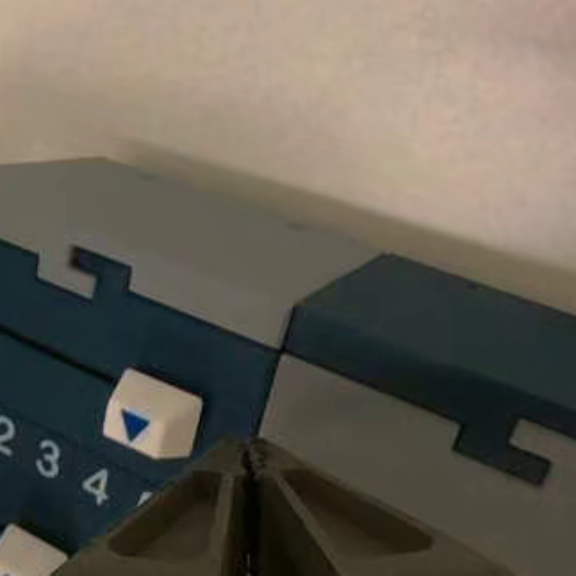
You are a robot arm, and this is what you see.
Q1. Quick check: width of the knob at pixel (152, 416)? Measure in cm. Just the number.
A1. 2.0

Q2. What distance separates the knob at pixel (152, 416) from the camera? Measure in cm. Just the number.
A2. 15.7

